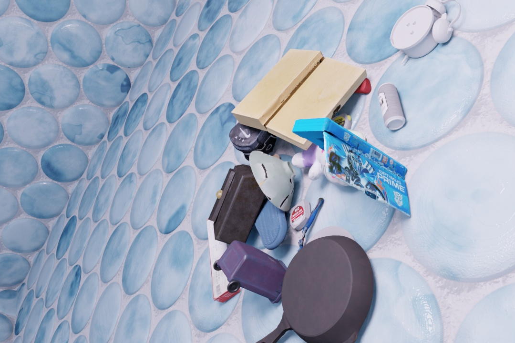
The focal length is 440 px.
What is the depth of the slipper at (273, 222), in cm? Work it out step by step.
Edge pixels: (269, 201), (269, 249)
Actual size across the view ~ 12.2 cm
Size in pixels = 249 - 201 = 48 px
Distance from the camera = focal length * actual size / size in pixels = 440 * 12.2 / 48 = 111.8 cm
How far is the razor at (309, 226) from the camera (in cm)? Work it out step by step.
Edge pixels: (322, 197), (298, 250)
Actual size across the view ~ 13.6 cm
Size in pixels = sqrt((322 - 298)**2 + (250 - 197)**2) = 58 px
Distance from the camera = focal length * actual size / size in pixels = 440 * 13.6 / 58 = 103.2 cm
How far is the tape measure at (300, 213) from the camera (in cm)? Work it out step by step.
Edge pixels: (307, 200), (291, 228)
Actual size across the view ~ 7.6 cm
Size in pixels = sqrt((307 - 291)**2 + (228 - 200)**2) = 32 px
Distance from the camera = focal length * actual size / size in pixels = 440 * 7.6 / 32 = 104.5 cm
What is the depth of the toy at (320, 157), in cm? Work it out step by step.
Edge pixels: (292, 163), (365, 137)
Actual size across the view ~ 17.9 cm
Size in pixels = sqrt((365 - 292)**2 + (163 - 137)**2) = 77 px
Distance from the camera = focal length * actual size / size in pixels = 440 * 17.9 / 77 = 102.3 cm
